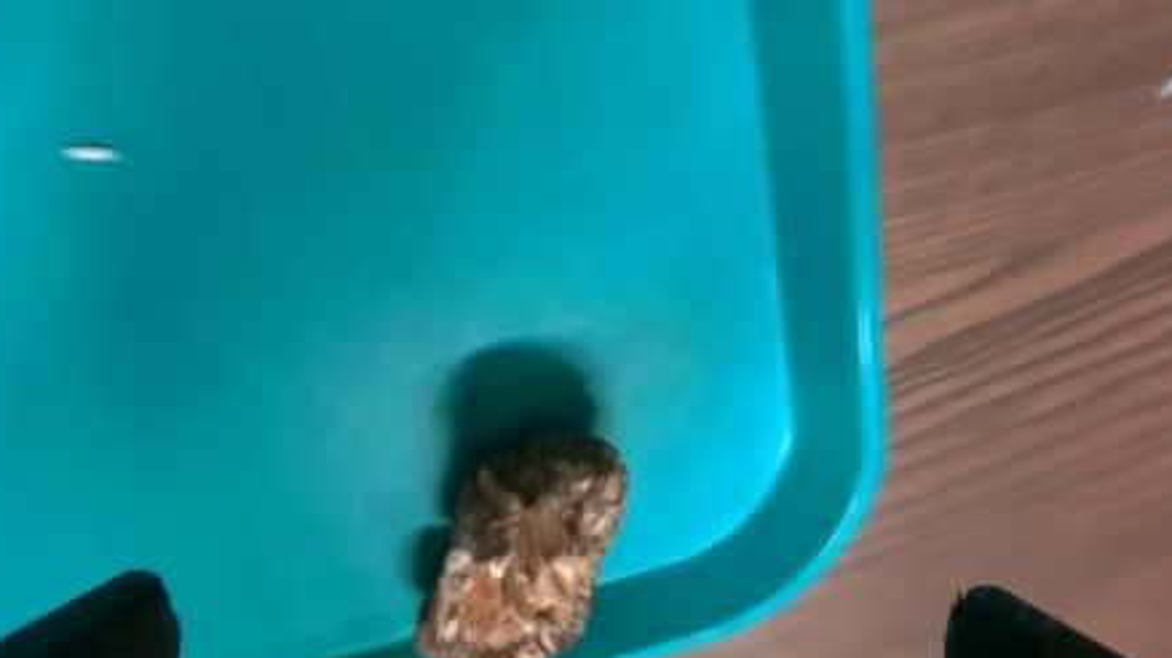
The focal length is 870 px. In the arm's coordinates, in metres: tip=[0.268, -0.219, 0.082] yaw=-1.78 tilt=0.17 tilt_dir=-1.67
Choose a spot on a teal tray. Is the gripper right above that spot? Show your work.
Teal tray: pixel (458, 60)
Going straight down, the gripper lands at: (489, 302)
Error right in the image ≈ -0.004 m
Error up in the image ≈ 0.047 m
Image right, in the arm's axes = (cos(yaw), sin(yaw)) = (cos(-1.78), sin(-1.78)) = (-0.208, -0.978)
Image up, in the arm's axes = (-sin(yaw), cos(yaw)) = (0.978, -0.208)
Move = error right × image right + error up × image up = -0.004 × (-0.208, -0.978) + 0.047 × (0.978, -0.208) = (0.047, -0.006) m
Goal = tip + move = (0.268, -0.219) + (0.047, -0.006) = (0.315, -0.225) m
Distance to move = √(0.047² + (-0.006)²) = 0.047 m
Lined up (within 0.02 m)? 0.047 ≥ 0.02, so no
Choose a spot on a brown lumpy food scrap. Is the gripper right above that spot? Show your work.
Brown lumpy food scrap: pixel (541, 509)
Going straight down, the gripper lands at: (489, 302)
Error right in the image ≈ 0.007 m
Error up in the image ≈ -0.031 m
Image right, in the arm's axes = (cos(yaw), sin(yaw)) = (cos(-1.78), sin(-1.78)) = (-0.208, -0.978)
Image up, in the arm's axes = (-sin(yaw), cos(yaw)) = (0.978, -0.208)
Move = error right × image right + error up × image up = 0.007 × (-0.208, -0.978) + (-0.031) × (0.978, -0.208) = (-0.032, 0.000) m
Goal = tip + move = (0.268, -0.219) + (-0.032, 0.000) = (0.236, -0.219) m
Distance to move = √((-0.032)² + 0.000²) = 0.032 m
Lined up (within 0.02 m)? 0.032 ≥ 0.02, so no
